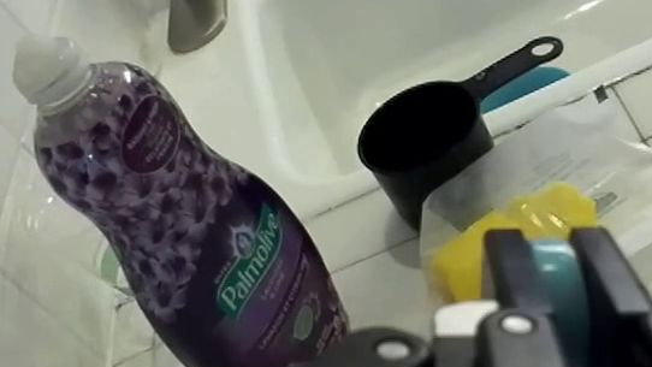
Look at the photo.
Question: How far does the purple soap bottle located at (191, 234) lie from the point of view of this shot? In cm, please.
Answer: 41.2cm

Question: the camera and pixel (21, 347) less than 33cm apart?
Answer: no

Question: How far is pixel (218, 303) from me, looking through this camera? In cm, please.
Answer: 42.8cm

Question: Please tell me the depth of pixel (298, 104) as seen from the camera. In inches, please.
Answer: 32.5in

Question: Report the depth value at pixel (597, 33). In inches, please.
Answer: 35.0in

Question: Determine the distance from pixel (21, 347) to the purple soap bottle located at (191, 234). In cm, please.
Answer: 16.7cm

